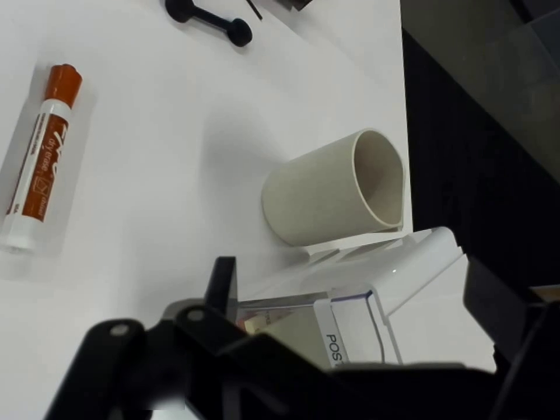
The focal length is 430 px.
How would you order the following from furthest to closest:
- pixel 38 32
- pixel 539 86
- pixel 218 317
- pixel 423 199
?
pixel 539 86 → pixel 423 199 → pixel 38 32 → pixel 218 317

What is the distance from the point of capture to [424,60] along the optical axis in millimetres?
2559

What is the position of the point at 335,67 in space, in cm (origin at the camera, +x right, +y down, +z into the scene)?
(6.5, -16.9, 50.8)

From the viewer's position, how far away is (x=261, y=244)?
0.364m

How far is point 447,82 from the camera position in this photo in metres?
2.735

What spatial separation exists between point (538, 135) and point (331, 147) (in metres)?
4.374

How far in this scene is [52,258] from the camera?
0.246 metres

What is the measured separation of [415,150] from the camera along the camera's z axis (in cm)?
222.2

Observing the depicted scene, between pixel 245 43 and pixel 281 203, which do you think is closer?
pixel 281 203

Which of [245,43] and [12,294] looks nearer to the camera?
[12,294]

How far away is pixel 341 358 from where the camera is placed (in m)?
0.249

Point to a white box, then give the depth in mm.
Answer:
[440, 315], 268 mm

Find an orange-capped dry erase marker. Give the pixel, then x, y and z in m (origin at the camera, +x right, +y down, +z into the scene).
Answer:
[43,160], at (-0.131, -0.028, 0.236)

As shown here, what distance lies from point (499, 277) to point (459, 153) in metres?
2.705

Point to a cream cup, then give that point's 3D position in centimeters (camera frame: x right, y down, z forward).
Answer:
(317,195), at (2.9, -1.1, 32.9)

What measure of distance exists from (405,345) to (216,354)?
0.166 m

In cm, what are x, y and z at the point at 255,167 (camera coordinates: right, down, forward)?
(-2.2, -3.8, 37.9)

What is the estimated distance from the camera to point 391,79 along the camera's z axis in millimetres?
606

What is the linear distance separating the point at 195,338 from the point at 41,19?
10.25 inches

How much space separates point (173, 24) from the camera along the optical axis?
347 millimetres
